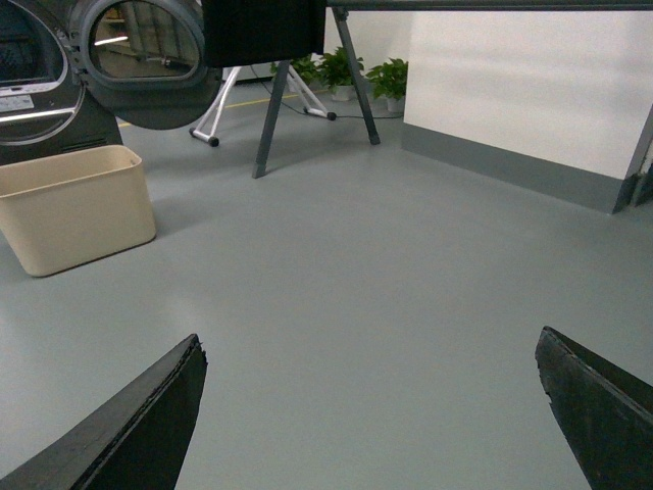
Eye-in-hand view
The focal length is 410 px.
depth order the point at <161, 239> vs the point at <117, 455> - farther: The point at <161, 239>
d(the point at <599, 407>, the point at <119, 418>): 90 millimetres
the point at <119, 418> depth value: 71 millimetres
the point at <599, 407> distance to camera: 79 millimetres
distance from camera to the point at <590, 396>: 81 millimetres
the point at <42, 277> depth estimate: 1032 millimetres
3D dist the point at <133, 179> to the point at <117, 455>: 1169 millimetres
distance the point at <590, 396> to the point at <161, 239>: 1221 millimetres
